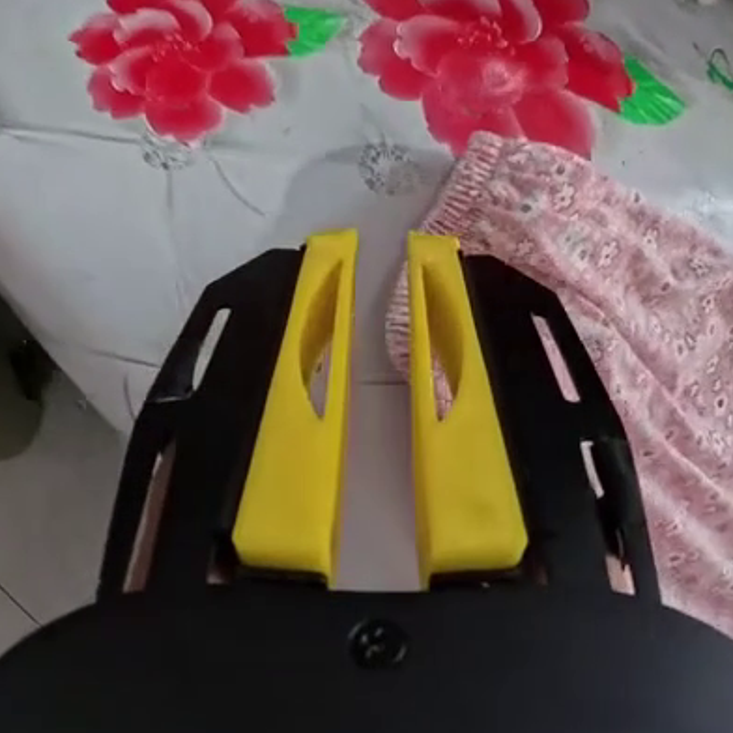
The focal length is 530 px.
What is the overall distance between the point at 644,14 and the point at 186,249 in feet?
1.43

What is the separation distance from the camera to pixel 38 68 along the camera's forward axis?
25.5cm

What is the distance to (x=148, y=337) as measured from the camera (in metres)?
0.26

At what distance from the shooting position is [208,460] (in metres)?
0.08

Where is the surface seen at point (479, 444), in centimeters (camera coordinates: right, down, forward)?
(1.7, 1.2, 7.9)

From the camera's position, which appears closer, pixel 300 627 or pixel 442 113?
pixel 300 627

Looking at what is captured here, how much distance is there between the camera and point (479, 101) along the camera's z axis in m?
0.31

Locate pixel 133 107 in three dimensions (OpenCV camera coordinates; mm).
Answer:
(-141, -145, 266)

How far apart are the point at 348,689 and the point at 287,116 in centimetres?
30.0

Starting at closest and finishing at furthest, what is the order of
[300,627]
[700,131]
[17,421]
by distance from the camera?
1. [300,627]
2. [700,131]
3. [17,421]

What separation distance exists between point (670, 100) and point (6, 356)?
45.14 inches

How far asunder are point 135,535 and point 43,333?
0.25 m

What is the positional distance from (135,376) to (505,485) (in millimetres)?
230

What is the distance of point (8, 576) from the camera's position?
101.7 cm

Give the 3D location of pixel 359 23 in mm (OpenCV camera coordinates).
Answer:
(-7, -229, 303)

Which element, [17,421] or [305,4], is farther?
[17,421]

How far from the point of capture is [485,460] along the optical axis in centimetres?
7.7

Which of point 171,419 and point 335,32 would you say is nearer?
point 171,419

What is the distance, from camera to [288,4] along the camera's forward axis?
0.968 ft

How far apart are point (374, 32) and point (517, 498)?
1.097 ft

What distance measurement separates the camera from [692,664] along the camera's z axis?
0.05 metres

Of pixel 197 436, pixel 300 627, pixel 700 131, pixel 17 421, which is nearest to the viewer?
pixel 300 627

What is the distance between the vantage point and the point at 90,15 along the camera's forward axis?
0.872ft
